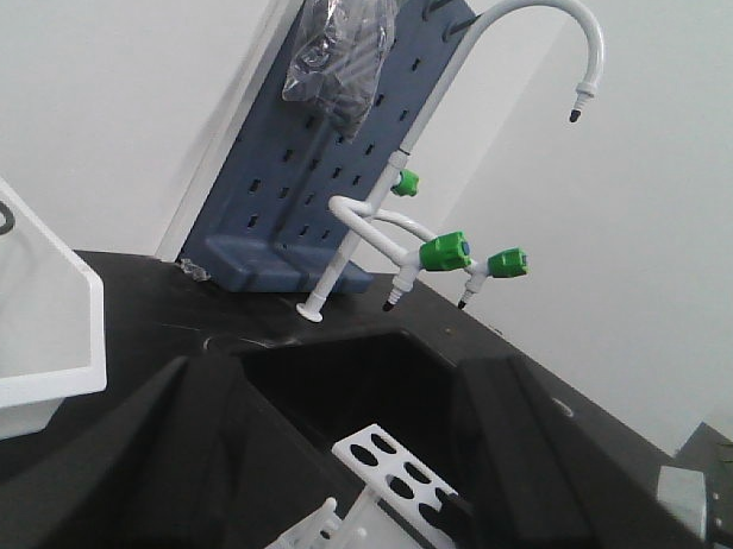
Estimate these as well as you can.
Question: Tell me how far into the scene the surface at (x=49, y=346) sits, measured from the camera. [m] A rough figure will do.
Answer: 0.41

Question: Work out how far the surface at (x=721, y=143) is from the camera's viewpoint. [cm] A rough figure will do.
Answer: 122

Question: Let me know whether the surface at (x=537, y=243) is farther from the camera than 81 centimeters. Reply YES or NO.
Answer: YES.

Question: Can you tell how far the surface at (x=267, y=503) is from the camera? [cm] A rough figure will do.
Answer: 48

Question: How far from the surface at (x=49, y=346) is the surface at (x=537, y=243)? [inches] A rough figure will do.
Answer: 47

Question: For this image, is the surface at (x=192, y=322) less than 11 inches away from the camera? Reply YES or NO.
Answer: NO.

